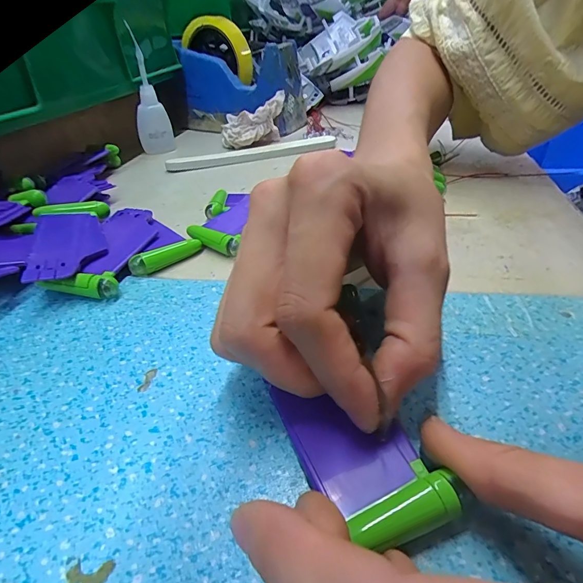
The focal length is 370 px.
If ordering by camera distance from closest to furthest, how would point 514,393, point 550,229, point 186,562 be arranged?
point 186,562 → point 514,393 → point 550,229

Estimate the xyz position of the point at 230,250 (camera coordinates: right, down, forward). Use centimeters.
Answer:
(-3.7, -2.5, 22.4)

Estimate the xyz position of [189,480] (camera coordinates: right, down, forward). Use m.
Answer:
(-0.033, 0.061, 0.119)

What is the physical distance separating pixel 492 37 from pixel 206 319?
0.26 meters

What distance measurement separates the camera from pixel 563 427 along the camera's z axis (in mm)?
126

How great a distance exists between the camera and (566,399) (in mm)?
133

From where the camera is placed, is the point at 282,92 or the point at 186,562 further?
the point at 282,92

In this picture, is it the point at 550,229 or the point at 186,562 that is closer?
the point at 186,562

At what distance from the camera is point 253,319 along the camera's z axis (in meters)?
0.11

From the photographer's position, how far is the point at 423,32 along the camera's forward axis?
27.9cm

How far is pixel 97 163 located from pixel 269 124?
0.596 feet

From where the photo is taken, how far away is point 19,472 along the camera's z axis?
0.403 ft

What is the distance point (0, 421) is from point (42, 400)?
0.57 inches

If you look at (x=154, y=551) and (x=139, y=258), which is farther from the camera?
(x=139, y=258)

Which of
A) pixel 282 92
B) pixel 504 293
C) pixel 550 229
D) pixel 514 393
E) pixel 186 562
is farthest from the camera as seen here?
pixel 282 92

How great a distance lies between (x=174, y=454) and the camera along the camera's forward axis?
0.13 metres

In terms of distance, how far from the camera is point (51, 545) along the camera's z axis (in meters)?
0.10

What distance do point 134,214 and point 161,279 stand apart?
0.221ft

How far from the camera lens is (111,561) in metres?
0.10

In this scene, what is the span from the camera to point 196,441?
0.426ft

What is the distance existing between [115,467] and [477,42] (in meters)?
0.32

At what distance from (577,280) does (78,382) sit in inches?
9.64

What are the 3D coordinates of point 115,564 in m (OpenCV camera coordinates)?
(-0.049, 0.075, 0.101)
